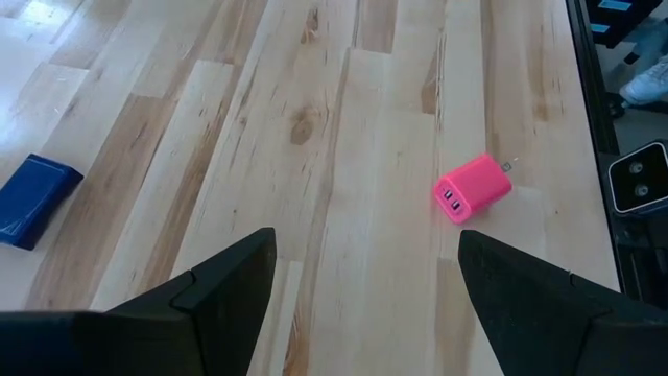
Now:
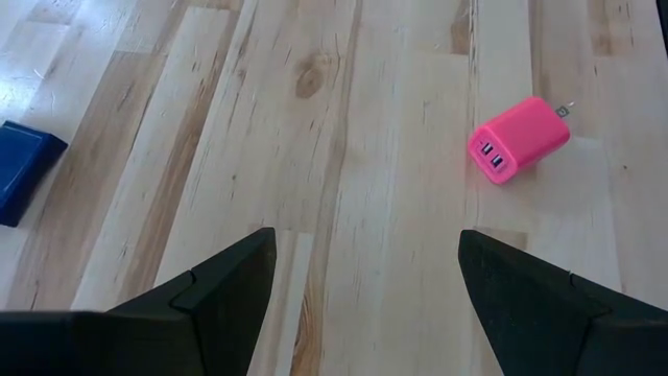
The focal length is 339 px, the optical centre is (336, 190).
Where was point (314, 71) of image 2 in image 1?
[306, 122]
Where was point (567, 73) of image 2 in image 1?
[513, 133]
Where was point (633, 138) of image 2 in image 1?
[563, 188]
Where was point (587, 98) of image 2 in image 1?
[528, 155]
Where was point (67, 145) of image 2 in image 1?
[83, 178]
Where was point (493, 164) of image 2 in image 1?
[453, 207]
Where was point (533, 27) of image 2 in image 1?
[487, 94]
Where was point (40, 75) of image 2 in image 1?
[59, 113]
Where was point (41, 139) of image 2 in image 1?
[62, 171]
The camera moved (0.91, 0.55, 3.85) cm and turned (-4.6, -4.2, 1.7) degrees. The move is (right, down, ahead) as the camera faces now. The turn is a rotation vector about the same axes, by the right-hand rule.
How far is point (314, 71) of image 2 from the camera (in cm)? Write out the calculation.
In image 1: (306, 122)
Lens distortion: small
With the camera's turn undone = (306, 122) rotated by (4.6, 4.2, -1.7) degrees = (328, 94)
Disparity in y = 94 - 71 = 23 px
Pixels from centre = 94 - 190 = -96 px
Depth = (focal length * move down - pixels from centre * move ahead) / disparity = (339 * 0.55 - (-96) * 3.85) / 23 = (186.45 - (-369.6)) / 23 = 556.05 / 23 = 24.2 cm
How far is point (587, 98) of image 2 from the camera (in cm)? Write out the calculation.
In image 1: (528, 155)
Lens distortion: small
With the camera's turn undone = (528, 155) rotated by (4.6, 4.2, -1.7) degrees = (563, 118)
Disparity in x = 563 - 587 = -24 px
Pixels from centre = 563 - 336 = 227 px
Depth = (focal length * move right - pixels from centre * move ahead) / disparity = (339 * 0.91 - 227 * 3.85) / (-24) = (308.49 - 873.95) / (-24) = -565.46 / (-24) = 23.6 cm
